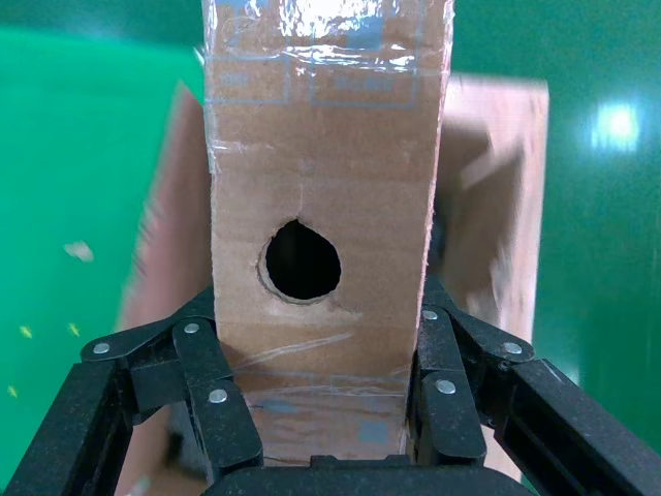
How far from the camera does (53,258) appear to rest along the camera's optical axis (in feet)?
1.720

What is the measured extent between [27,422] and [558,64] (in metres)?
0.756

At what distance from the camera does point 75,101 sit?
0.520 metres

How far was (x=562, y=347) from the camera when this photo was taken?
0.522 metres

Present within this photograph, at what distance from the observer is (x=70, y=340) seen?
0.527m

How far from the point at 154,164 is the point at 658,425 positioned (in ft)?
2.136

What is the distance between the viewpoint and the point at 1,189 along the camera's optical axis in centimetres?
52.2

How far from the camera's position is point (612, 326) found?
522 millimetres

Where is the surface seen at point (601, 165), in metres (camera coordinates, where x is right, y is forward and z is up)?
(0.303, 0.519, 0.092)

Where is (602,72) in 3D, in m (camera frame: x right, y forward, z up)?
(0.305, 0.520, 0.197)

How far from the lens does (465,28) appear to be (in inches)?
20.40

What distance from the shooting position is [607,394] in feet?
1.715

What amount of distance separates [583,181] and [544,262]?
3.97 inches

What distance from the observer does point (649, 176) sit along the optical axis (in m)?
0.519

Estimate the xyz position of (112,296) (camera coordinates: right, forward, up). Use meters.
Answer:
(-0.263, 0.526, -0.058)

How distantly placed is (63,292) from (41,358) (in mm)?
85

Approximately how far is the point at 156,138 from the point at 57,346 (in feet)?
0.916

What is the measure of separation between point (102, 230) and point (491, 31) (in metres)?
0.506
